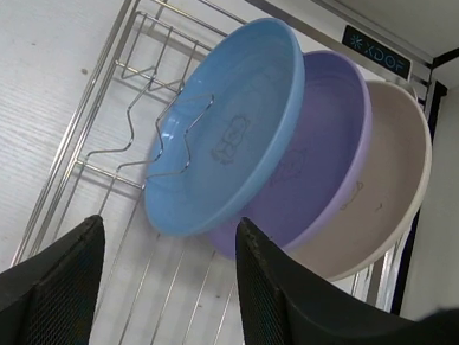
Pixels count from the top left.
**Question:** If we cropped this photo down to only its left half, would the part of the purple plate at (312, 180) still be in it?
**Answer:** no

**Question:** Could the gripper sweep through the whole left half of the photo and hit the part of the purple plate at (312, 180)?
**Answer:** no

